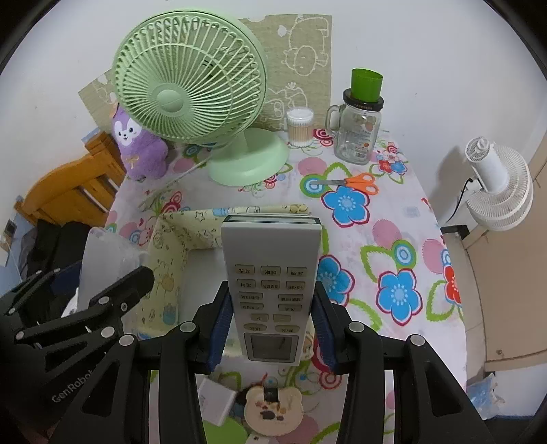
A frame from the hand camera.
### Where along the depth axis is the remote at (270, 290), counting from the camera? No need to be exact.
The depth is 10 cm.

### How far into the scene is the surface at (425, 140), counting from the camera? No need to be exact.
About 46 cm.

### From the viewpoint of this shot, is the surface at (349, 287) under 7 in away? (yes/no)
no

